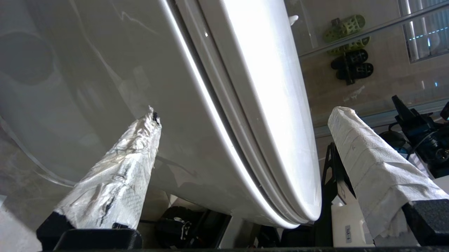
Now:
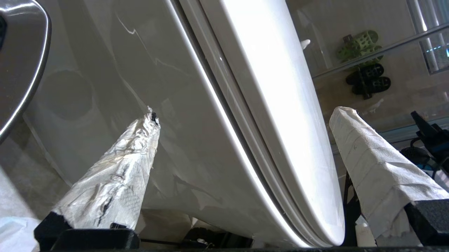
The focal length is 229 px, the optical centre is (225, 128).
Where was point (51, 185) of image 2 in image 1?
[11, 158]
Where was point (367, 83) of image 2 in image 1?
[351, 68]
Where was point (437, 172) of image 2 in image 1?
[411, 155]
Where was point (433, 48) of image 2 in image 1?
[416, 36]
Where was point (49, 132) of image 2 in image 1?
[5, 99]
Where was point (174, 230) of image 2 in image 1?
[151, 207]
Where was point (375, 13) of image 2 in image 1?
out of view
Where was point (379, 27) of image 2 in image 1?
[367, 12]
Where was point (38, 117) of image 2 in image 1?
out of view
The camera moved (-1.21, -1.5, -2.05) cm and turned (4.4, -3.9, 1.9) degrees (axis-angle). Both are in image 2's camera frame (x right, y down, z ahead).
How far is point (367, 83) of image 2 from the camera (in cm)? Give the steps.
In image 1: (351, 68)
Lens distortion: small
With the camera's turn undone = (351, 68) rotated by (-4.4, 3.9, -1.9) degrees = (368, 80)
Parallax in y = 80 - 83 = -3 px, too small to triangulate
Estimated depth ≈ 154.1 cm
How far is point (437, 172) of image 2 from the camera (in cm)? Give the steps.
In image 1: (411, 155)
Lens distortion: small
With the camera's turn undone = (411, 155) rotated by (-4.4, 3.9, -1.9) degrees = (442, 168)
Parallax in x = 442 - 437 = 5 px, too small to triangulate
Estimated depth ≈ 57.1 cm
